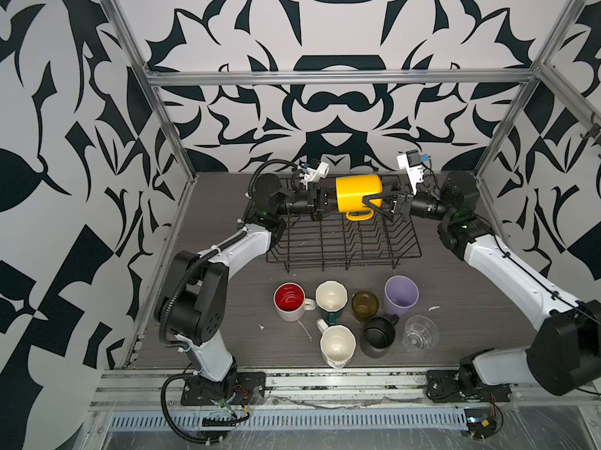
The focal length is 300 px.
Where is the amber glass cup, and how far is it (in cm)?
(365, 305), 87.6 cm
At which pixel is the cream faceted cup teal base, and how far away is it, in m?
(332, 298), 0.878 m
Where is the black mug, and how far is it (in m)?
(376, 339), 0.829 m
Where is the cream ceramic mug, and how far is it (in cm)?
(338, 343), 81.1 cm
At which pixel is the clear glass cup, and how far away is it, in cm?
(421, 334), 83.2 cm
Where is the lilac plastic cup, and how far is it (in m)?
(401, 291), 0.814 m
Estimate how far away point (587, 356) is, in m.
0.440
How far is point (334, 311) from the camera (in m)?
0.773
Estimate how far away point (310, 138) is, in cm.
115.5
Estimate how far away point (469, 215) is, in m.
0.627
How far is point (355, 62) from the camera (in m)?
0.946
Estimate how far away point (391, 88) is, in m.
1.006
